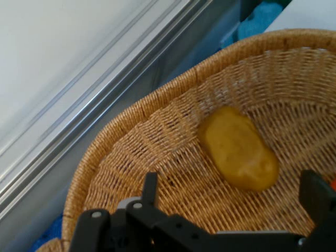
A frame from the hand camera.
How long is the yellow-brown potato near column 238, row 149 at its longest point? Roughly is fine. Answer in a sentence.
At its longest, the yellow-brown potato near column 238, row 149 measures roughly 9 cm.
Estimate how far the yellow-brown potato near column 238, row 149 lies from the basket near column 157, row 102 in the physical scene. Roughly is fine. Answer in a sentence.
Measured point to point, the basket near column 157, row 102 and the yellow-brown potato near column 238, row 149 are 9 cm apart.
How far should the jaws open to grab the yellow-brown potato near column 238, row 149? Roughly is fine. Answer in a sentence.
Measured across, the yellow-brown potato near column 238, row 149 comes to 5 cm.
